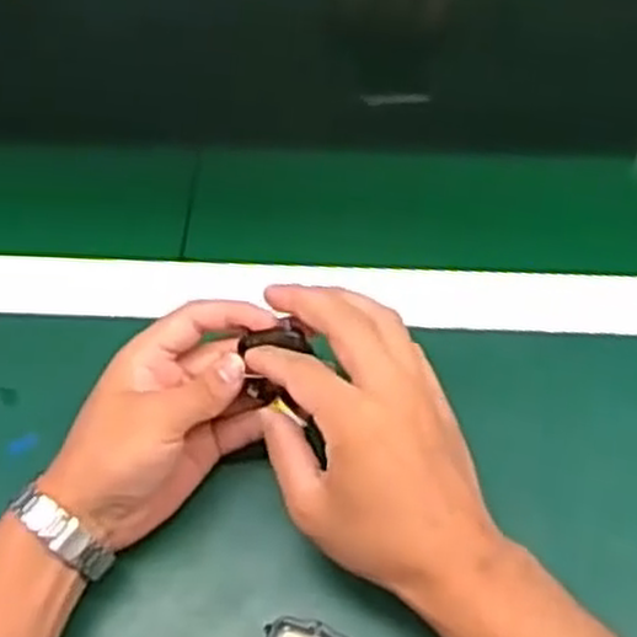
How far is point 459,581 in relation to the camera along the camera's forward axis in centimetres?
39.3

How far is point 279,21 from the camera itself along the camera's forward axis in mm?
1272

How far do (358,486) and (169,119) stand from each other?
1074 mm

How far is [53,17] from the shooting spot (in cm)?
132.4

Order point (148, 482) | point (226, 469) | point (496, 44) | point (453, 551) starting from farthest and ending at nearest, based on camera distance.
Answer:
point (496, 44)
point (226, 469)
point (148, 482)
point (453, 551)

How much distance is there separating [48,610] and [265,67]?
1.02 meters

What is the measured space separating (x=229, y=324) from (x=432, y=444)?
11.4 cm

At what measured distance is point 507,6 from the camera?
1197 mm

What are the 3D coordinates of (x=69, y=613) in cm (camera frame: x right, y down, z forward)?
(-11.6, 13.6, 44.2)

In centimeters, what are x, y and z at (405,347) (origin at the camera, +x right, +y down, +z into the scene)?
(4.0, 1.3, 43.2)

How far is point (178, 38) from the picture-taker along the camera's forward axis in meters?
1.30

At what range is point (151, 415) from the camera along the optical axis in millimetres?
438

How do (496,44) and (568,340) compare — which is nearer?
(568,340)

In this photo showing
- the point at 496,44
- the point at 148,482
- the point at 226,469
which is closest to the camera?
the point at 148,482

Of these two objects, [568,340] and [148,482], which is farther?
[568,340]

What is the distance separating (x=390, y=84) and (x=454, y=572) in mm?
1019

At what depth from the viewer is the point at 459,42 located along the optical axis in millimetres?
1255

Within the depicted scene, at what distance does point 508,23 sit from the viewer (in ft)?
3.96

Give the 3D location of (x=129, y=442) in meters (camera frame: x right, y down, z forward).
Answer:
(-0.087, 0.057, 0.435)

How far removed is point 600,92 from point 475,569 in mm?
908

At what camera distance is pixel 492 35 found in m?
1.23

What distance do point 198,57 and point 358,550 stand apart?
1.05 meters
